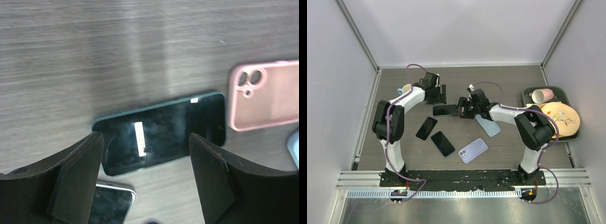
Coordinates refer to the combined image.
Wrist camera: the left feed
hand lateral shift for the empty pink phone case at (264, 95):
right 0.142 meters
